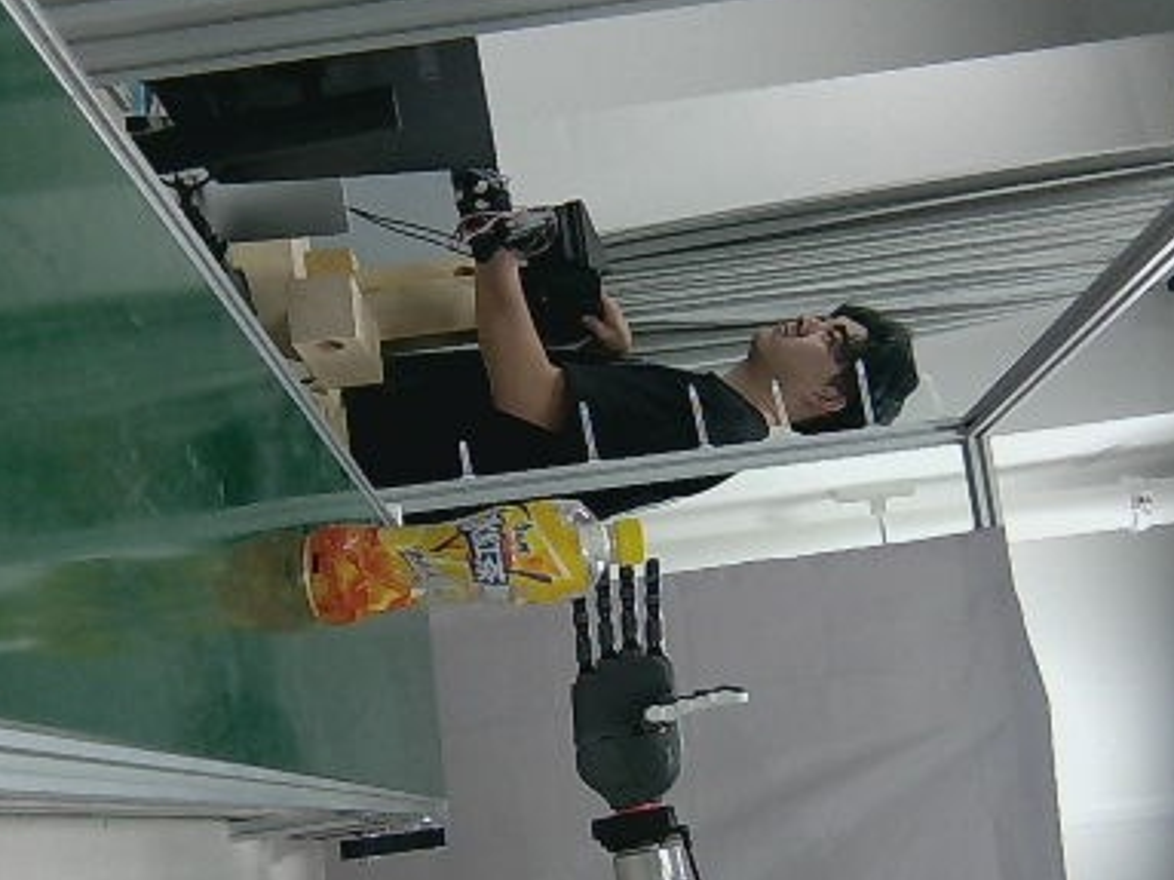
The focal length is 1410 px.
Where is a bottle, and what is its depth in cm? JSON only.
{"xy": [537, 547], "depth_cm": 100.0}
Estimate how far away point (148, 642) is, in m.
0.558
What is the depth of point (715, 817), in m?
1.813
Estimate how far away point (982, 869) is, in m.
1.787
